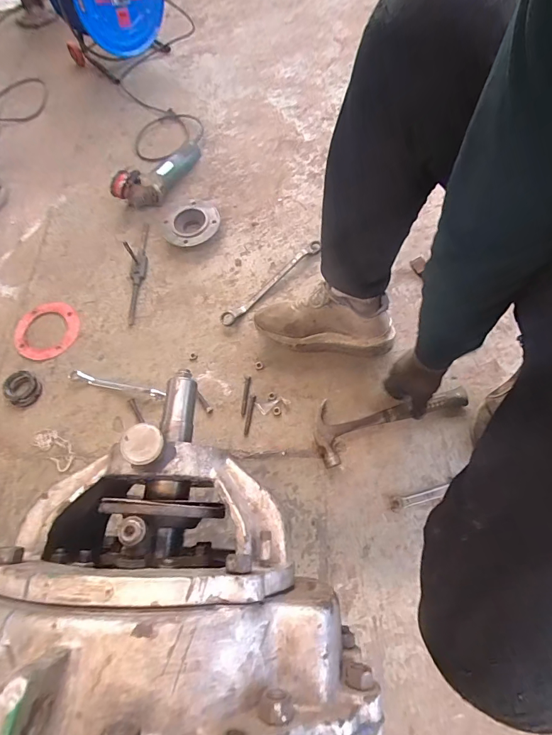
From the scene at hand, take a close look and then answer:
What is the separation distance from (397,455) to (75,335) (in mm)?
776

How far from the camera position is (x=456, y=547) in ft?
1.158

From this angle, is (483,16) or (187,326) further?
(187,326)

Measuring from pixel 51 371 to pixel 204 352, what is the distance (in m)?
0.351

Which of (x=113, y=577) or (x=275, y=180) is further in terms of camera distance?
(x=275, y=180)

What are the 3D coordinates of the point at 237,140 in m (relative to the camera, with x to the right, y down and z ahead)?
(-0.113, -0.675, 1.071)

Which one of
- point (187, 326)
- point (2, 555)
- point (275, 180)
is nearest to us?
point (2, 555)

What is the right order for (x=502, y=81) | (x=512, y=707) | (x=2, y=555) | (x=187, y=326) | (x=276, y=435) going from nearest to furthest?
(x=502, y=81), (x=512, y=707), (x=2, y=555), (x=276, y=435), (x=187, y=326)

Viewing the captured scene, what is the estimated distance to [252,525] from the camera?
0.410 meters

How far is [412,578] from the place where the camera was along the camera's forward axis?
636 mm

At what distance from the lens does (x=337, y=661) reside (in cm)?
34.3

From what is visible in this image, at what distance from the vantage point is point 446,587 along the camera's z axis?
0.337 m

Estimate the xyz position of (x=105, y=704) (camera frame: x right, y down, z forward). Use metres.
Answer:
(-0.121, 0.240, 0.256)

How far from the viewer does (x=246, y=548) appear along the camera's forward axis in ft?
1.285

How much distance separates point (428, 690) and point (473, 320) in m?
0.581

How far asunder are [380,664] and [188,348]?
0.691 m

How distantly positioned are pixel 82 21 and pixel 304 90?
2.284 ft

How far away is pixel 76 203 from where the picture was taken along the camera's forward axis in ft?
3.332

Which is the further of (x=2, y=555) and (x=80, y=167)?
(x=80, y=167)

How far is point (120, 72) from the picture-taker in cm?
128.5

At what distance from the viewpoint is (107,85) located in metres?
1.212

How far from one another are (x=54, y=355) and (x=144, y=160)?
0.640 meters

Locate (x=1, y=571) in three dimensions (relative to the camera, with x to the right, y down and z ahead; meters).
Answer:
(-0.250, 0.186, 0.328)
